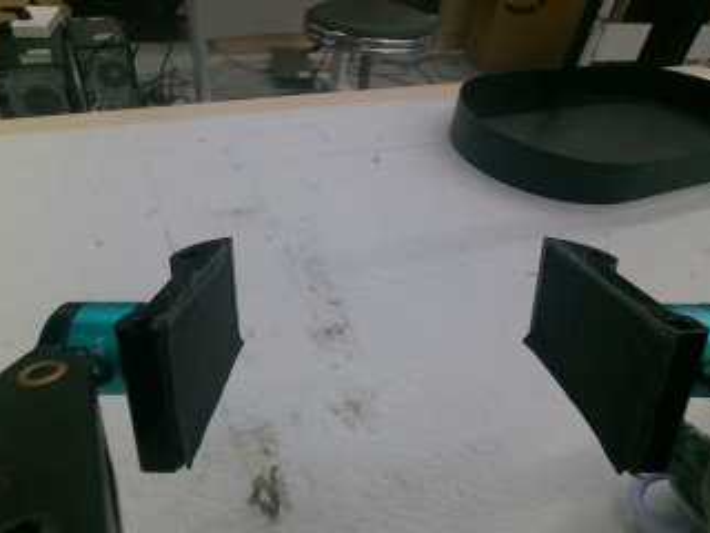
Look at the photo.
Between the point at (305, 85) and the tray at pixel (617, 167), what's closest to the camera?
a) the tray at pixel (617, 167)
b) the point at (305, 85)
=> a)
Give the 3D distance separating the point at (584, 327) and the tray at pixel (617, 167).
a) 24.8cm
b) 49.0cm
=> a)
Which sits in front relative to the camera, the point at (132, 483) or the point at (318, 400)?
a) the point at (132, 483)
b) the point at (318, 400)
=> a)
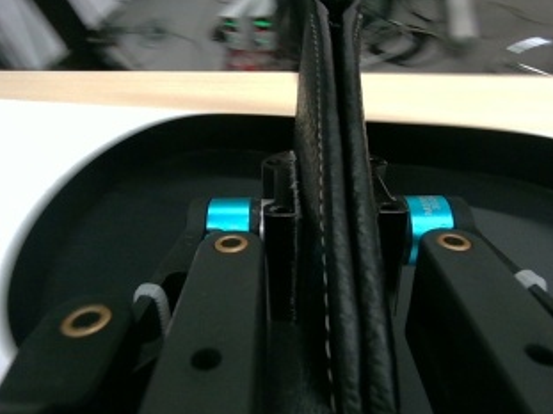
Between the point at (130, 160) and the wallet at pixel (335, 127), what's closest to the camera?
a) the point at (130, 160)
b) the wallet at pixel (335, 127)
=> b)
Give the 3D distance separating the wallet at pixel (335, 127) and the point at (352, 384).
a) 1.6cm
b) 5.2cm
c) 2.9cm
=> b)
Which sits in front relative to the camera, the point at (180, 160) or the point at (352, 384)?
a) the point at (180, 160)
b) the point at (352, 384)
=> b)
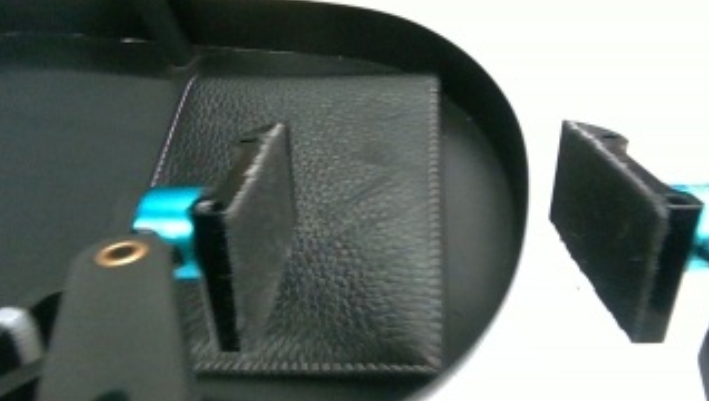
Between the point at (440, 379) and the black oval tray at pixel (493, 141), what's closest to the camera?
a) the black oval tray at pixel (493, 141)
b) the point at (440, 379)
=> b)
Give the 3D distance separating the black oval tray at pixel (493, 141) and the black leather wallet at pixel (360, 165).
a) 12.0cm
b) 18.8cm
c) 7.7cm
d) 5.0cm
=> d)
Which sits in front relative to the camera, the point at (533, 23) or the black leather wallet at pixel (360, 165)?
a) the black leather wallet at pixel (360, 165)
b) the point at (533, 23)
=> a)
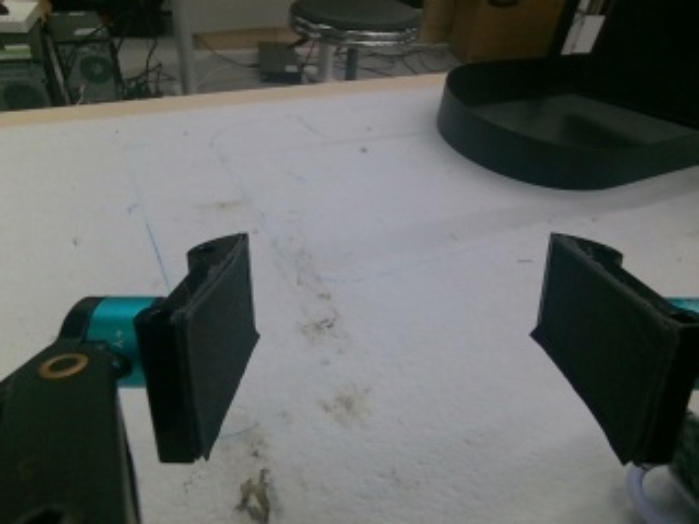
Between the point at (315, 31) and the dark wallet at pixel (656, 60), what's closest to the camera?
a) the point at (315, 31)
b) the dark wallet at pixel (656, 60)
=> b)
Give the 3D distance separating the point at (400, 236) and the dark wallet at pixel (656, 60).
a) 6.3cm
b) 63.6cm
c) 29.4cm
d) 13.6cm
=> c)
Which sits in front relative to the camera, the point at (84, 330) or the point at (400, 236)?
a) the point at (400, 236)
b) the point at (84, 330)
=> b)
